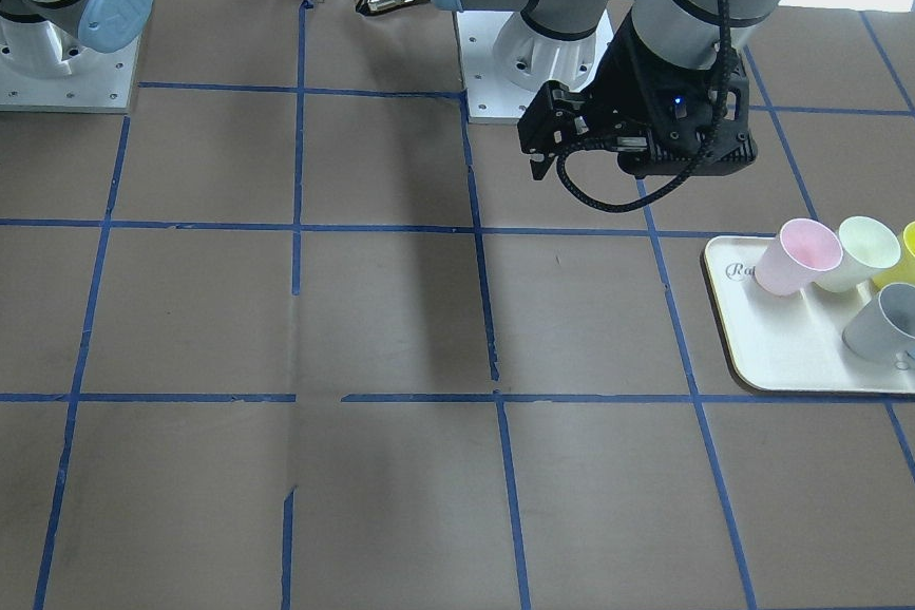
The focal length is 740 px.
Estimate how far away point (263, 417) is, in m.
0.84
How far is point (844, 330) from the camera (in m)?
0.91
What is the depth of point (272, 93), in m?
1.09
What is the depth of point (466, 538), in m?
0.78
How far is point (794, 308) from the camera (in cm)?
94.2
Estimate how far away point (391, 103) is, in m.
1.09
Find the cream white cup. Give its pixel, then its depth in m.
(869, 246), 0.935 m
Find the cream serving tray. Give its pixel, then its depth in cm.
(792, 343), 91.5 cm
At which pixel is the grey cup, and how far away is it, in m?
(901, 317), 0.886 m
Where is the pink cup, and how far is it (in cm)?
(803, 249), 93.4 cm
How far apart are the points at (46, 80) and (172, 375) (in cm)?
49.7
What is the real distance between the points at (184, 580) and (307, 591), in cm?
12.6
